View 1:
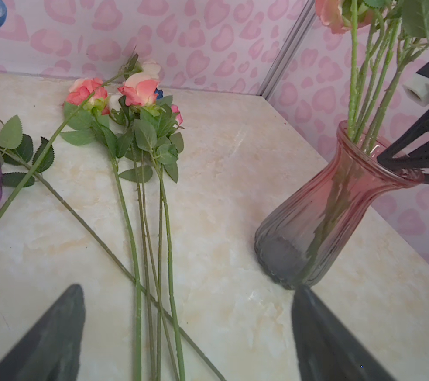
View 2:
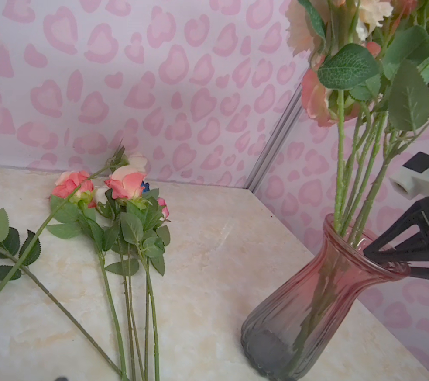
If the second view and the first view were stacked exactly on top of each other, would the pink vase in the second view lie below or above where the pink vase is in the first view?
below
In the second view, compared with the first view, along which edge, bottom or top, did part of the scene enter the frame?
top
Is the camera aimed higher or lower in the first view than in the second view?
lower
